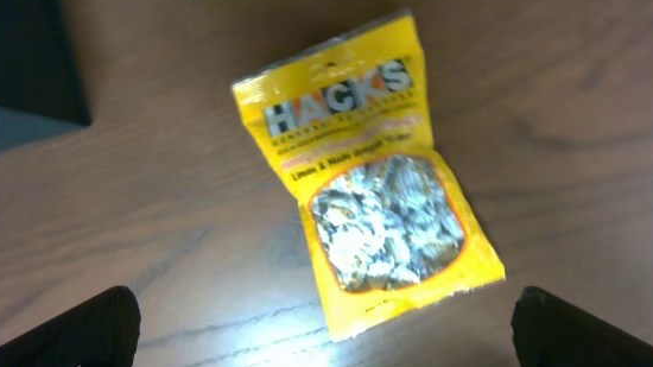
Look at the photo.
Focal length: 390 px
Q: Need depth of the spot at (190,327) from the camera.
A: 24.8 cm
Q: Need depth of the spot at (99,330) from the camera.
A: 8.1 cm
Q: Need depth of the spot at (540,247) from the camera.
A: 24.9 cm
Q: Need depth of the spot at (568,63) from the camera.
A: 24.9 cm
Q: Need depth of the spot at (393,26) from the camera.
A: 22.0 cm
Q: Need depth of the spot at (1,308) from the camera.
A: 24.6 cm
